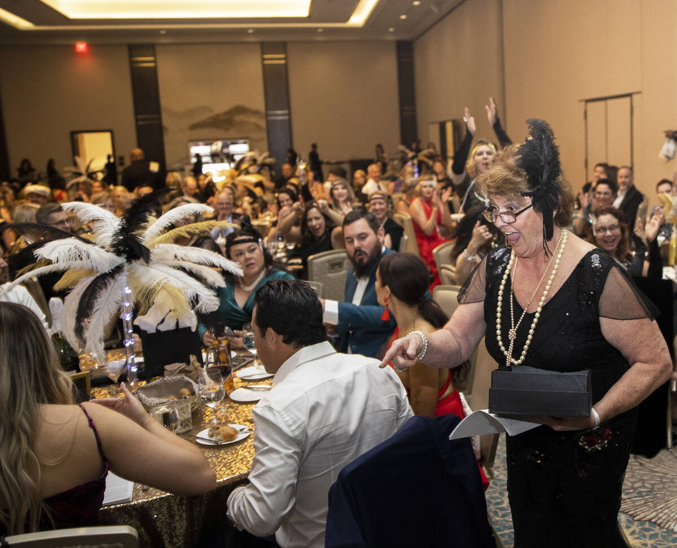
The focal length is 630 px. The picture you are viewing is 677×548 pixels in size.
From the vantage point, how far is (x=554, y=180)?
166 centimetres

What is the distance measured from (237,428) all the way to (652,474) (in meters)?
2.27

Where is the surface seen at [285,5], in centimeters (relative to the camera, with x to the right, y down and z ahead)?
(-125, -629, 1477)

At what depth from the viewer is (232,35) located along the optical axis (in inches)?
639

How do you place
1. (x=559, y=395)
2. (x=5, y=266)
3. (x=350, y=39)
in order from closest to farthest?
(x=559, y=395) → (x=5, y=266) → (x=350, y=39)

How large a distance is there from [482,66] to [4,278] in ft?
38.2

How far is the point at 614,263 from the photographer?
1.65m

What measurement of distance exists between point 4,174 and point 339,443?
56.1 ft

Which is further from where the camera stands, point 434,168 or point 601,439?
point 434,168

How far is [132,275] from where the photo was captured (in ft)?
7.39

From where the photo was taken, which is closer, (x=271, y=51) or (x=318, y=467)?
(x=318, y=467)

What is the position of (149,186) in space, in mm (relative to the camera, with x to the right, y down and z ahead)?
(-3104, -1434, 10320)

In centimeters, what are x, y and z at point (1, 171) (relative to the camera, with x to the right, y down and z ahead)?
(-865, -262, 1616)

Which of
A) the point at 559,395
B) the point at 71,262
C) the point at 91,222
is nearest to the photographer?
the point at 559,395

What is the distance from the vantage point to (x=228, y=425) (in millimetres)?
2129

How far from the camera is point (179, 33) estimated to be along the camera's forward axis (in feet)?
51.8

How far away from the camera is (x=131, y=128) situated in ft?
54.4

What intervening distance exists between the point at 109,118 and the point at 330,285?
13.7 metres

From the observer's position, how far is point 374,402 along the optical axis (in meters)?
1.81

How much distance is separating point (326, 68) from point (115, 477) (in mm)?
16670

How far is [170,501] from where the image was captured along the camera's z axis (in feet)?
5.81

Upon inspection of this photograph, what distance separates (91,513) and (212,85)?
16.5m
